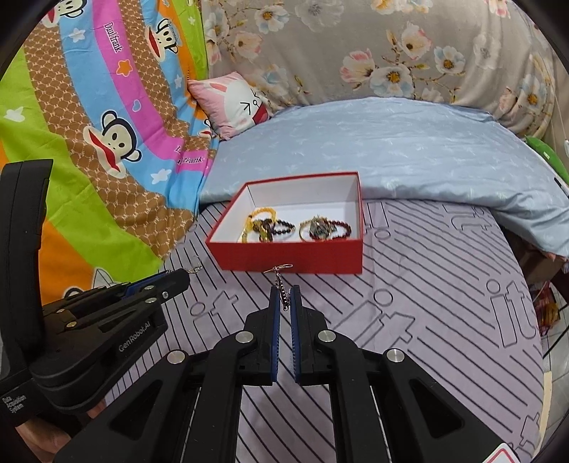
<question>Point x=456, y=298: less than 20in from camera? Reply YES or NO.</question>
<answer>YES</answer>
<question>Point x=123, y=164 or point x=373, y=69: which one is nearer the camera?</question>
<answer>Point x=123, y=164, it seems.</answer>
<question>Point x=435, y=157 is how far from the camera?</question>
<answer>Somewhere near 16.8in.</answer>
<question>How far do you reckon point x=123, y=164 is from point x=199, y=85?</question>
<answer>22.8in</answer>
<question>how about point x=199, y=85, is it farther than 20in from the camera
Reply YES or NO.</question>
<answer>YES</answer>
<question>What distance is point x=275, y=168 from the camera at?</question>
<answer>The camera is 20.7in from point x=275, y=168.</answer>
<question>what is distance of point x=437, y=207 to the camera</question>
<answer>Somewhere near 13.5in.</answer>
